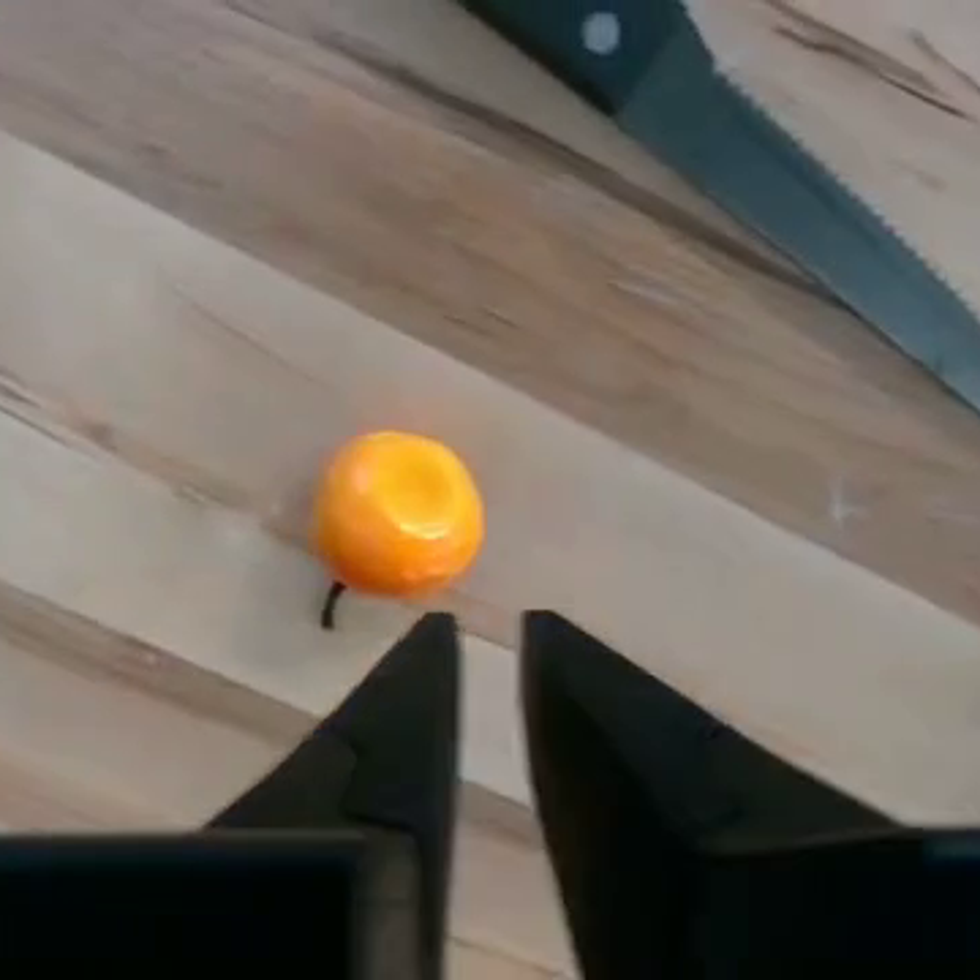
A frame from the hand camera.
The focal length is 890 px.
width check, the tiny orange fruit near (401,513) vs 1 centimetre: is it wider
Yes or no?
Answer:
yes
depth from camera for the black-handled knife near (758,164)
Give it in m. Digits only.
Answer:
0.152
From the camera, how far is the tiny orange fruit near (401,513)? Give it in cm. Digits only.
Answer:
15.7
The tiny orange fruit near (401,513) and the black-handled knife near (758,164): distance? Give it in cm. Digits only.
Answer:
8.7
